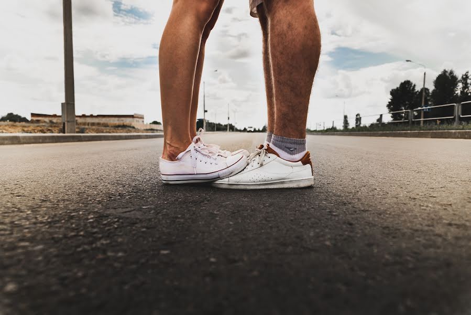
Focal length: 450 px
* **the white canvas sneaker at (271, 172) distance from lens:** 1.32 metres
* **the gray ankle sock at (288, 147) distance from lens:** 1.36 metres
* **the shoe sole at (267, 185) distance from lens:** 1.32 metres
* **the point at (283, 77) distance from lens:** 1.32 metres
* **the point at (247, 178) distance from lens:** 1.32 metres
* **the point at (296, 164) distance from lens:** 1.34 metres
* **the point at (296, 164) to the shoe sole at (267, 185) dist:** 0.11 metres
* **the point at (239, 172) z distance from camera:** 1.34 metres
